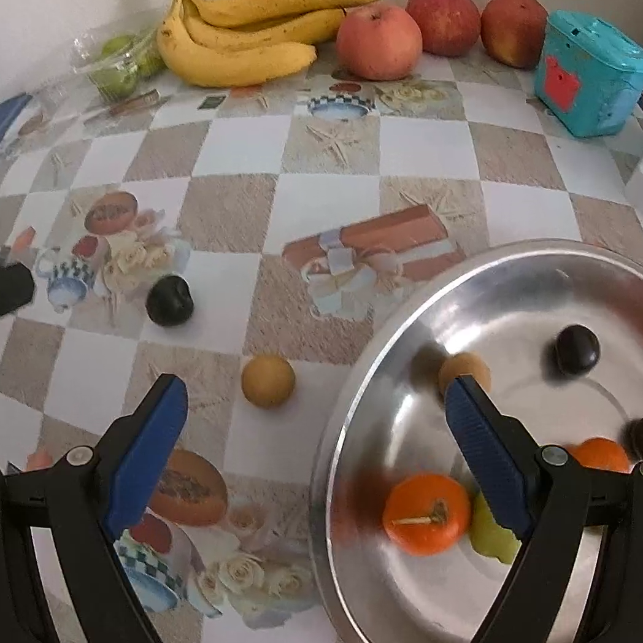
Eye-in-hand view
1. Find the true width of the loose tan fruit. Use meters. Return JSON.
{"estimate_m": 0.025}
2. need distance the loose tan fruit at (x=268, y=381) to the loose dark plum at (x=170, y=302)
Use meters. Return JSON.
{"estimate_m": 0.072}
3. How far does the camera sit from the patterned tablecloth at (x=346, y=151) (meters)? Return JSON.
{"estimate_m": 0.249}
